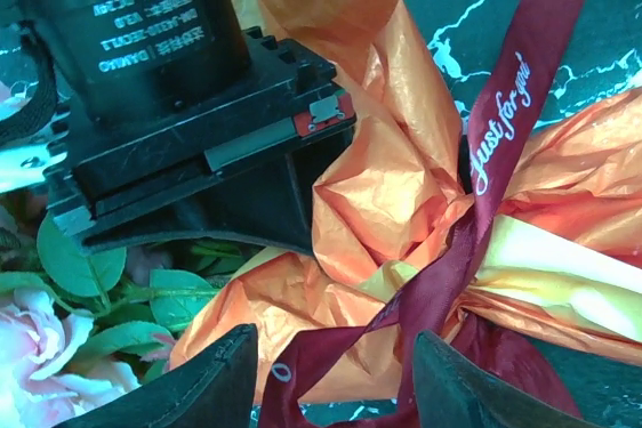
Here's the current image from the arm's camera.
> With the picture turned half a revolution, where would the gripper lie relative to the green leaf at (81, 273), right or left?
left
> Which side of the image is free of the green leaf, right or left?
right
